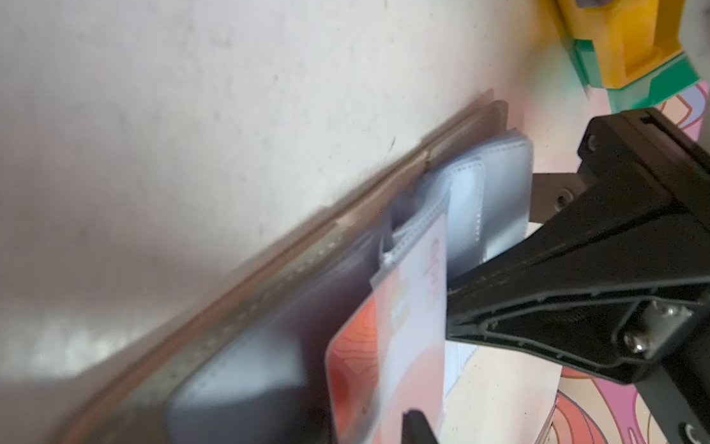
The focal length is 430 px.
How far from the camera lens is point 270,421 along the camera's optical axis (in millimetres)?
87

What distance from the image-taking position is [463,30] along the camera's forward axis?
12.7 centimetres

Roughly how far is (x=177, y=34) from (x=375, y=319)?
65 millimetres

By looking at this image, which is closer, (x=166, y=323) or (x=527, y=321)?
(x=166, y=323)

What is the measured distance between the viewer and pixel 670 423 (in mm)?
149

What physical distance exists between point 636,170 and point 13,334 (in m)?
0.162

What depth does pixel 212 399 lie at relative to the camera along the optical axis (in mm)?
73

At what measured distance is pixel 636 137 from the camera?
5.89 inches

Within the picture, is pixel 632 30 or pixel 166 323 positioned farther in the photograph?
pixel 632 30

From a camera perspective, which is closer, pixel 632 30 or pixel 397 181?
pixel 397 181

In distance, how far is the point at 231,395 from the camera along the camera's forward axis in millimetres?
76

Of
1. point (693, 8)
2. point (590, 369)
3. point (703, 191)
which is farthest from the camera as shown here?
point (590, 369)

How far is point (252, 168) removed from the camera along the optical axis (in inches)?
2.82

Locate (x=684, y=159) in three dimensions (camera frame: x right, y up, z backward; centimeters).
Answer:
(11.3, 2.0, -14.2)

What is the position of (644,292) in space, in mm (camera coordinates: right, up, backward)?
(85, -19, -125)

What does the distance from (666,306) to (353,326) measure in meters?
0.105

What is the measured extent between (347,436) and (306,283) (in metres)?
0.036

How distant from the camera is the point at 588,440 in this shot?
724 millimetres

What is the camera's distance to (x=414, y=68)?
106 mm

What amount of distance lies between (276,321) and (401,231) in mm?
36

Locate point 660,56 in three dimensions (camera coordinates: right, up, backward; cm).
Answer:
(16.5, 8.4, -22.2)

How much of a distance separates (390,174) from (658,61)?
206 millimetres

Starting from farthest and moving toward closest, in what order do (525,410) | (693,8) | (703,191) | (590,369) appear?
(525,410)
(590,369)
(703,191)
(693,8)
